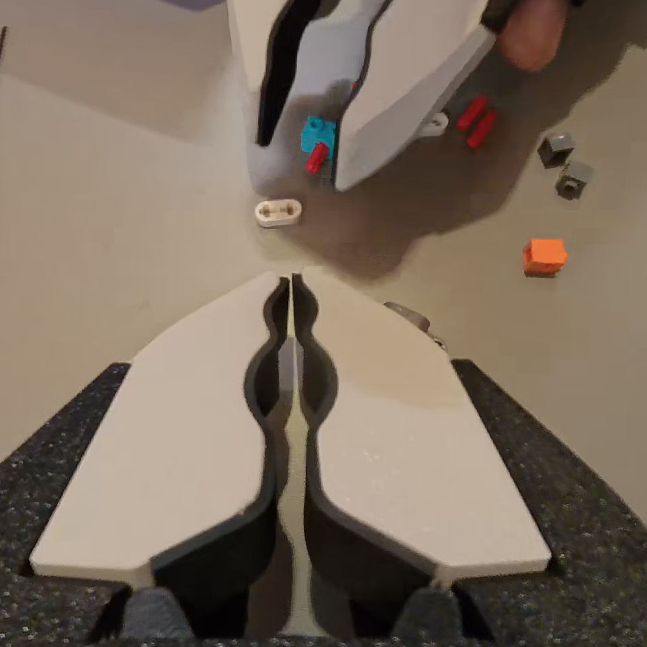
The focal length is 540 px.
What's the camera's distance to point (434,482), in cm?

7.5

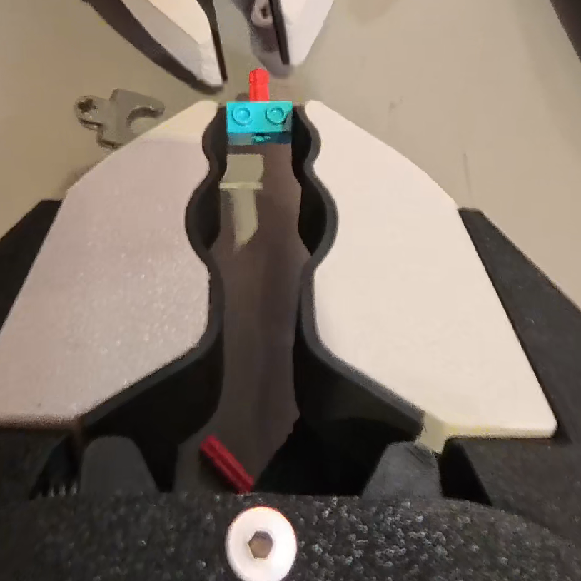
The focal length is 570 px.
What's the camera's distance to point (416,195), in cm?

9.9

